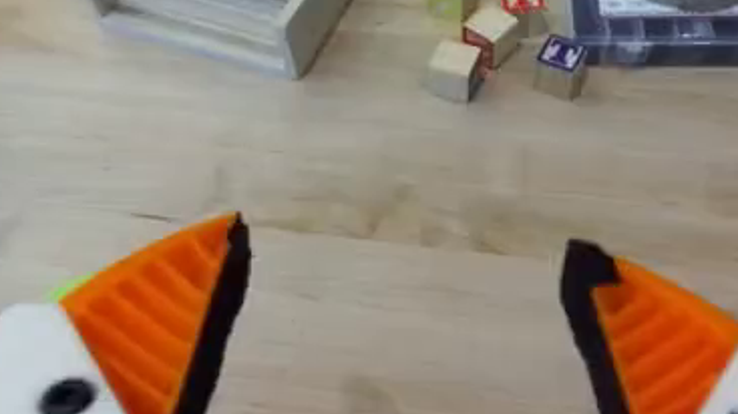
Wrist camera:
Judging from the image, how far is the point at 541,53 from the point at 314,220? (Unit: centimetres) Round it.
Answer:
20
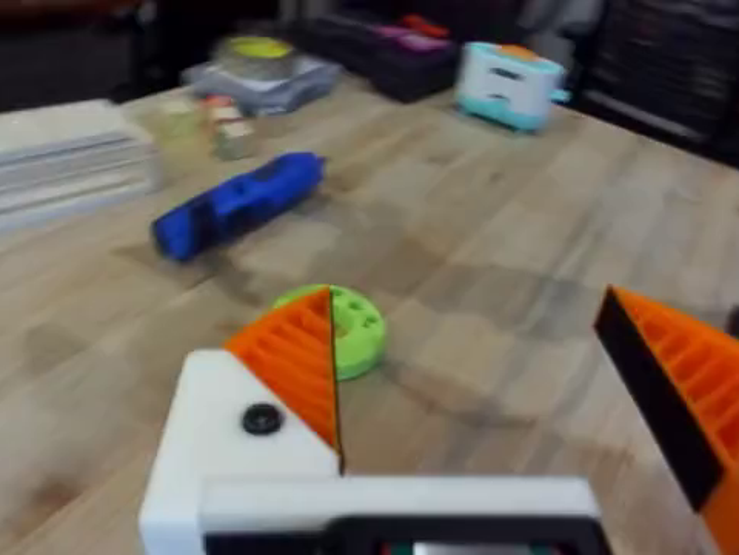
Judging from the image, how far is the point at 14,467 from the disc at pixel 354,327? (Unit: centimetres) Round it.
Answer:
23
